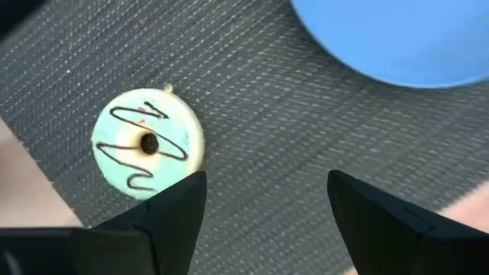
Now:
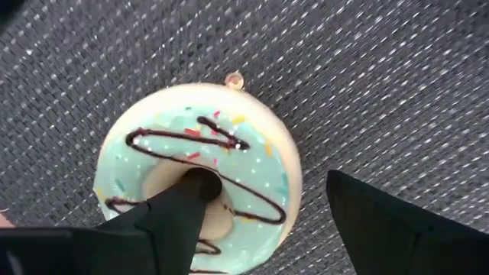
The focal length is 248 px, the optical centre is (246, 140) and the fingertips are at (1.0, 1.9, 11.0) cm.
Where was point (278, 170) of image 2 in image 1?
[182, 130]
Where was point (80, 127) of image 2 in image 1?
[89, 113]
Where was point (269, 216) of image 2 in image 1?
[178, 155]
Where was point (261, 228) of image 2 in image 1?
[174, 163]
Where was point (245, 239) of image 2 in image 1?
[166, 169]
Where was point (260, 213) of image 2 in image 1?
[174, 154]
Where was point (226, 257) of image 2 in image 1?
[156, 180]
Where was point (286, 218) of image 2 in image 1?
[188, 158]
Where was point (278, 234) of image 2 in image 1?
[183, 166]
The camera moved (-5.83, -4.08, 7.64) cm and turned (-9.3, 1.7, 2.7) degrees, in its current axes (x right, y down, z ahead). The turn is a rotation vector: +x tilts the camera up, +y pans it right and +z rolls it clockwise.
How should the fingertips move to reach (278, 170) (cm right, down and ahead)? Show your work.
Same point in image 1: (182, 130)
Lens distortion: small
Without the rotation = (182, 130) rotated by (9.3, -1.7, -2.7) degrees = (171, 92)
Parallax in x = 171 - 278 = -107 px
Pixels from centre = 171 - 246 = -75 px
Depth = (focal length · move right - pixels from centre · move ahead) / parallax = (248 · (-5.83) - (-75) · 7.64) / (-107) = (-1445.84 - (-573)) / (-107) = -872.84 / (-107) = 8.2 cm
Right of the camera = (x - centre x) · depth / focal length = (278 - 246) · 8.2 / 248 = 1.1 cm
Down from the camera = (y - centre y) · depth / focal length = (170 - 140) · 8.2 / 248 = 1.0 cm
From the fingertips = (right, down, depth) - fingertips = (1.1, 1.0, 8.2) - (1.0, 1.9, 11.0) = (0.1, -0.9, -2.8) cm
Between the fingers? maybe
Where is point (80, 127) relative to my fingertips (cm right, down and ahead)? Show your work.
Same point in image 1: (89, 113)
Lens distortion: small
Without the rotation = (89, 113) rotated by (9.3, -1.7, -2.7) degrees = (71, 78)
Parallax in y = 78 - 127 = -49 px
Pixels from centre = 78 - 140 = -62 px
Depth = (focal length · move down - pixels from centre · move ahead) / parallax = (248 · (-4.08) - (-62) · 7.64) / (-49) = (-1011.84 - (-473.68)) / (-49) = -538.16 / (-49) = 11.0 cm
Right of the camera = (x - centre x) · depth / focal length = (80 - 246) · 11.0 / 248 = -7.4 cm
Down from the camera = (y - centre y) · depth / focal length = (127 - 140) · 11.0 / 248 = -0.6 cm
From the fingertips = (right, down, depth) - fingertips = (-7.4, -0.6, 11.0) - (1.0, 1.9, 11.0) = (-8.4, -2.5, 0.0) cm
Between the fingers? no
